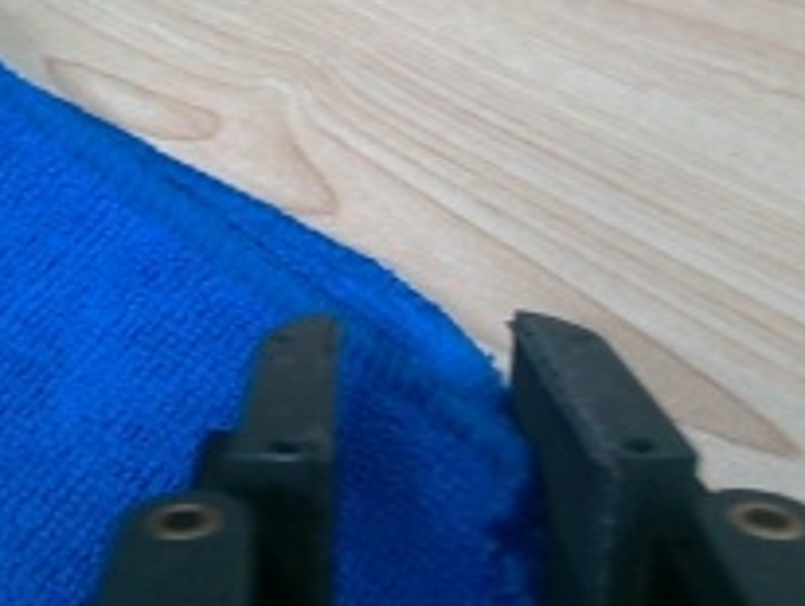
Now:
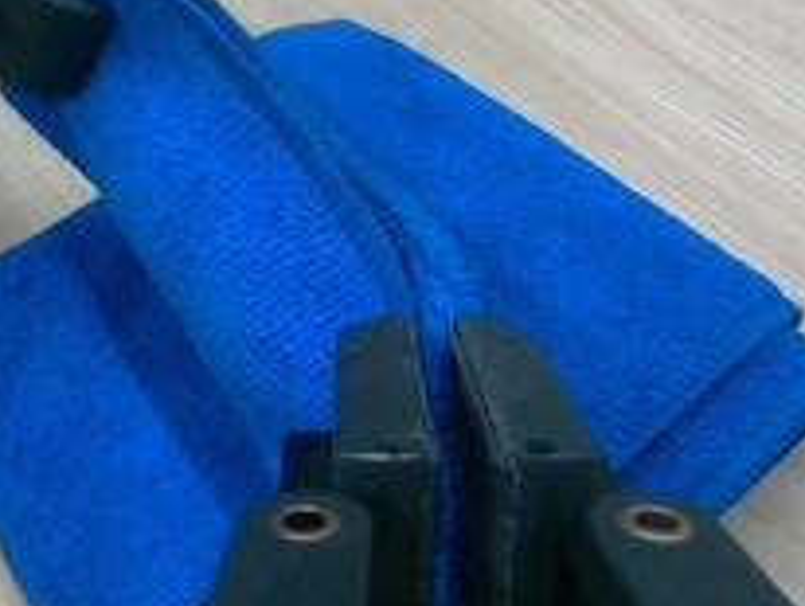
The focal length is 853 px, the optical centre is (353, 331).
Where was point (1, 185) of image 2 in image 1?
out of view
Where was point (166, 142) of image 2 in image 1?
moved
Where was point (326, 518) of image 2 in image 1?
on the gripper
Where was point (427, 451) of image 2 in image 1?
on the gripper
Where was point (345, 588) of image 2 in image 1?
on the gripper
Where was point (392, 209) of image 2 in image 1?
moved
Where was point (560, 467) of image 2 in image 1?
on the gripper
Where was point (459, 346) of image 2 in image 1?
on the gripper
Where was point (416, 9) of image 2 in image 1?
out of view
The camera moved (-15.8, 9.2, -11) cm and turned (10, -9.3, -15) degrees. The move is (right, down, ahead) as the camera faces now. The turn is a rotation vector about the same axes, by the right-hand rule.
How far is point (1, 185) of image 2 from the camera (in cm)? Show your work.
Match in image 1: out of view, so can't triangulate
Depth ≈ 24.2 cm
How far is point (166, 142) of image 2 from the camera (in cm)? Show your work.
Match in image 1: it moved, so can't triangulate
Depth ≈ 13.8 cm
